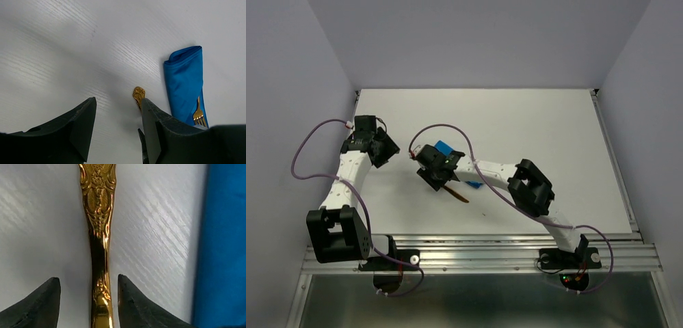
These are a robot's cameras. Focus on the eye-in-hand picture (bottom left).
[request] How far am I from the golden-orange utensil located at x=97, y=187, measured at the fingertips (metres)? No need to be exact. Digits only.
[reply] 0.05
